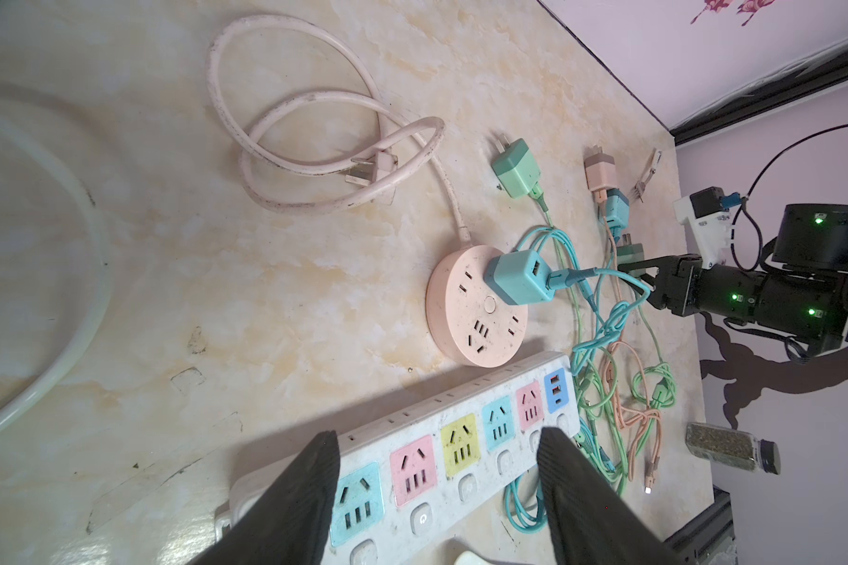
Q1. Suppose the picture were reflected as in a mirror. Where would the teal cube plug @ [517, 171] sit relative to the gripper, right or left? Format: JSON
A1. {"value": "left"}

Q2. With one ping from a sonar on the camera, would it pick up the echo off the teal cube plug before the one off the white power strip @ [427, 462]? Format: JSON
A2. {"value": "no"}

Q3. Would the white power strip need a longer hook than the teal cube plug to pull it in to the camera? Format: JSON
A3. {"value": "no"}

